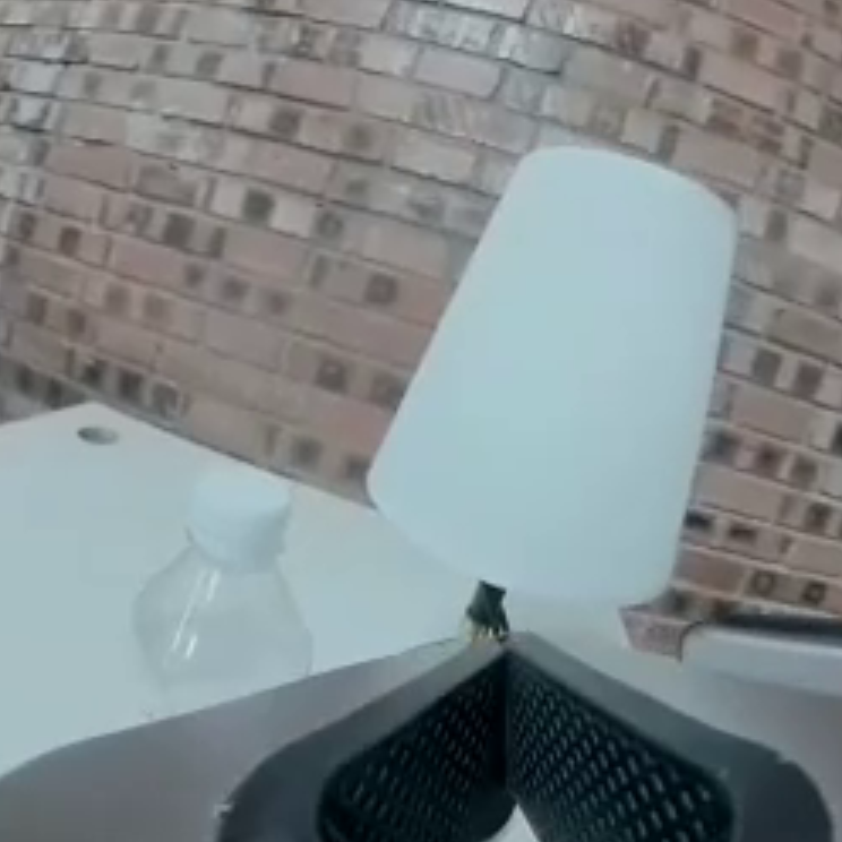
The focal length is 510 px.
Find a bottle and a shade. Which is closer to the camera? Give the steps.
Bottle: pixel (215, 592), depth ≈ 14.5 cm
Shade: pixel (561, 378), depth ≈ 18.7 cm
Depths: 14.5 < 18.7
Answer: bottle
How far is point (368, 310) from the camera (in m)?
0.658
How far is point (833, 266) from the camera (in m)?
0.630
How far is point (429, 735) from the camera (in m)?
0.078
